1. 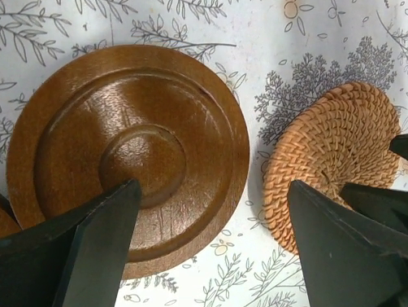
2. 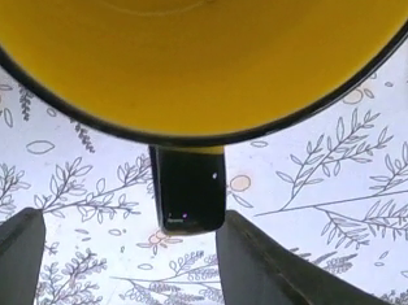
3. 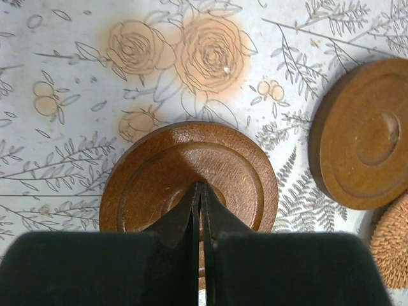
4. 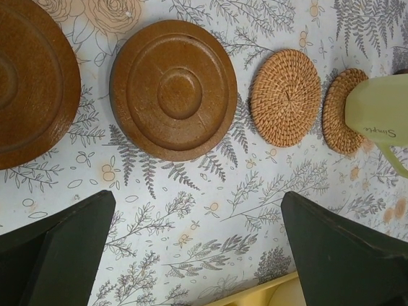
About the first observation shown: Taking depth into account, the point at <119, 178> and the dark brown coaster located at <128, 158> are 10 mm apart.
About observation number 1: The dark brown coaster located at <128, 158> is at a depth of 142 mm.
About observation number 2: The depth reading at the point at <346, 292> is 90 mm.
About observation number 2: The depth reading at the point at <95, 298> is 228 mm.
